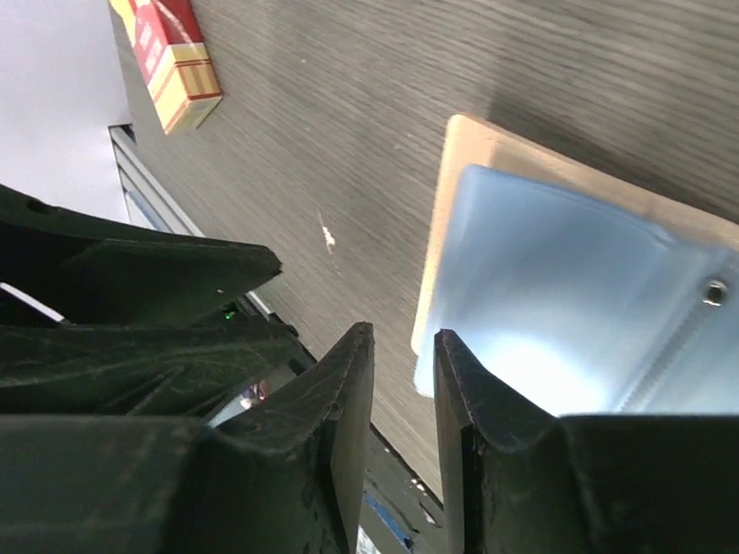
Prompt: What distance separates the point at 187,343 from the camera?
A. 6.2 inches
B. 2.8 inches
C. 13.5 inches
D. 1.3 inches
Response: A. 6.2 inches

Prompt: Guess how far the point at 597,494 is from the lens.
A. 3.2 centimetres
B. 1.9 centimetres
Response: A. 3.2 centimetres

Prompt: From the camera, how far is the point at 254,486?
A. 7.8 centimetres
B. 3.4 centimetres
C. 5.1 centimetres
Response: C. 5.1 centimetres

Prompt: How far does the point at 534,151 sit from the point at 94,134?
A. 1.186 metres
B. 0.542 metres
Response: B. 0.542 metres

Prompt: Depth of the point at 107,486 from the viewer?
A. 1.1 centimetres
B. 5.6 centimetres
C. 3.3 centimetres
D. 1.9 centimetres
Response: C. 3.3 centimetres

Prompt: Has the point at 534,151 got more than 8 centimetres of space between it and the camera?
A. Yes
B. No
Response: A. Yes

